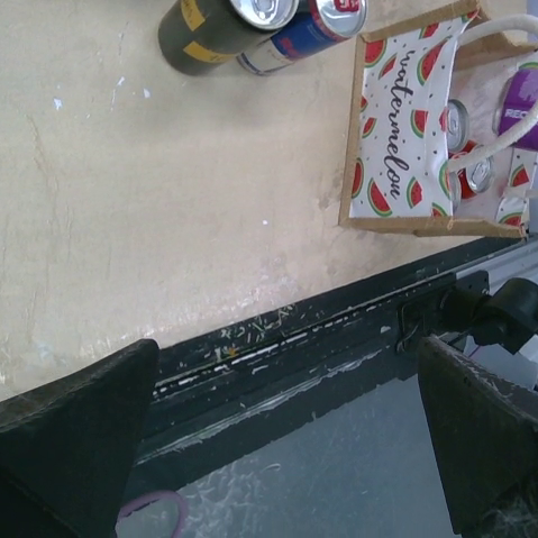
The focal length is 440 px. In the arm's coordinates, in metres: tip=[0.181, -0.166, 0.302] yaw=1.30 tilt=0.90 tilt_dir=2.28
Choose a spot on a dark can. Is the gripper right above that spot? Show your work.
Dark can: pixel (204, 34)
Going straight down, the gripper lands at: (106, 268)
Offset right in the picture ~ 0.054 m
Offset up in the picture ~ 0.175 m
Picture right, in the arm's axes = (cos(yaw), sin(yaw)) = (cos(1.30), sin(1.30)) = (0.267, 0.964)
Picture up, in the arm's axes = (-sin(yaw), cos(yaw)) = (-0.964, 0.267)
Move = offset right * picture right + offset up * picture up = 0.054 * (0.267, 0.964) + 0.175 * (-0.964, 0.267) = (-0.154, 0.099) m
New position = tip + move = (0.181, -0.166) + (-0.154, 0.099) = (0.027, -0.067) m
Length of the move = sqrt((-0.154)**2 + 0.099**2) = 0.183 m
Lined up (within 0.02 m)? 0.183 >= 0.02, so no
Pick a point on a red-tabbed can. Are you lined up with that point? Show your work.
Red-tabbed can: pixel (476, 179)
Going straight down, the gripper lands at: (106, 268)
Offset right in the picture ~ 0.358 m
Offset up in the picture ~ 0.088 m
Picture right, in the arm's axes = (cos(yaw), sin(yaw)) = (cos(1.30), sin(1.30)) = (0.267, 0.964)
Picture up, in the arm's axes = (-sin(yaw), cos(yaw)) = (-0.964, 0.267)
Move = offset right * picture right + offset up * picture up = 0.358 * (0.267, 0.964) + 0.088 * (-0.964, 0.267) = (0.011, 0.369) m
New position = tip + move = (0.181, -0.166) + (0.011, 0.369) = (0.192, 0.203) m
Length of the move = sqrt(0.011**2 + 0.369**2) = 0.369 m
Lined up (within 0.02 m)? 0.369 >= 0.02, so no
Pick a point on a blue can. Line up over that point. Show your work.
Blue can: pixel (329, 23)
Going straight down, the gripper lands at: (106, 268)
Offset right in the picture ~ 0.135 m
Offset up in the picture ~ 0.189 m
Picture right, in the arm's axes = (cos(yaw), sin(yaw)) = (cos(1.30), sin(1.30)) = (0.267, 0.964)
Picture up, in the arm's axes = (-sin(yaw), cos(yaw)) = (-0.964, 0.267)
Move = offset right * picture right + offset up * picture up = 0.135 * (0.267, 0.964) + 0.189 * (-0.964, 0.267) = (-0.146, 0.181) m
New position = tip + move = (0.181, -0.166) + (-0.146, 0.181) = (0.035, 0.015) m
Length of the move = sqrt((-0.146)**2 + 0.181**2) = 0.233 m
Lined up already (within 0.02 m)? 0.233 >= 0.02, so no
